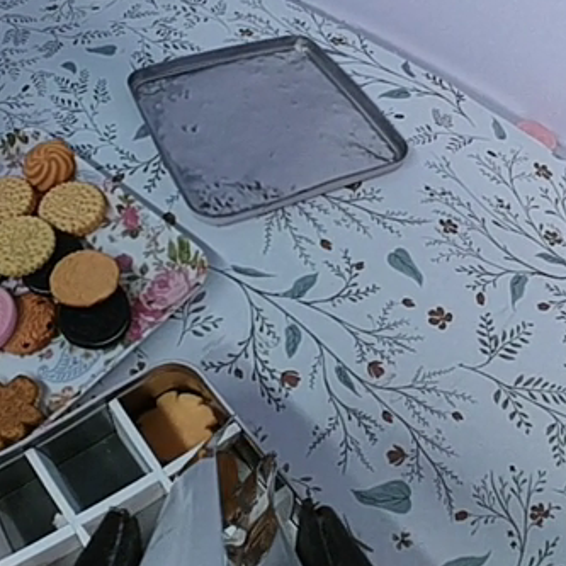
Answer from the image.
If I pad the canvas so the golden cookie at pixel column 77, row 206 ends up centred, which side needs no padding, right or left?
Right.

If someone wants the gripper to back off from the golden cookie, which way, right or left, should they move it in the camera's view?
Right.

